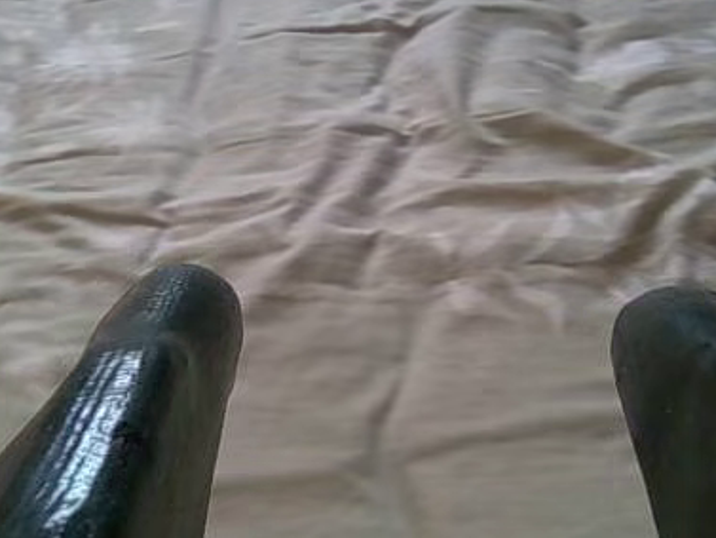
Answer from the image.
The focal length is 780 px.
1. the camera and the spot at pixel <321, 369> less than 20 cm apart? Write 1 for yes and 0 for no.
0
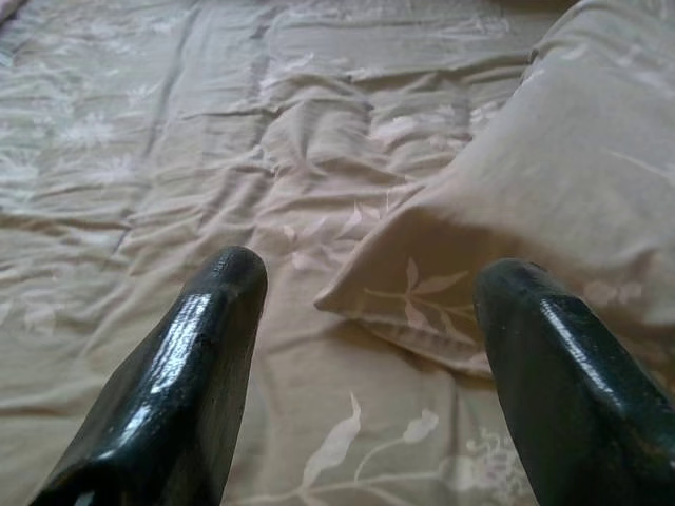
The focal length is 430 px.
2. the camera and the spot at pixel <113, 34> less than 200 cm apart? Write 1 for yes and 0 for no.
1
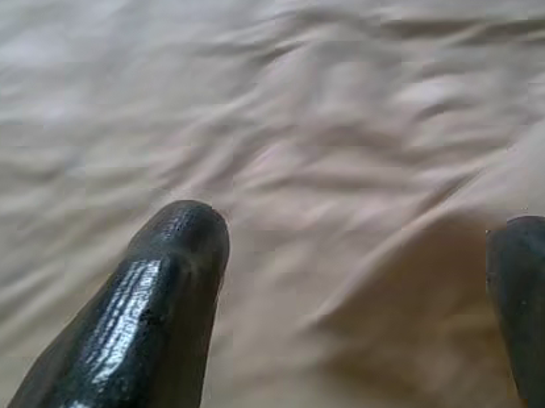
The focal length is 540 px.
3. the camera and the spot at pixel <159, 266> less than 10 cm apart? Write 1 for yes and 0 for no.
1
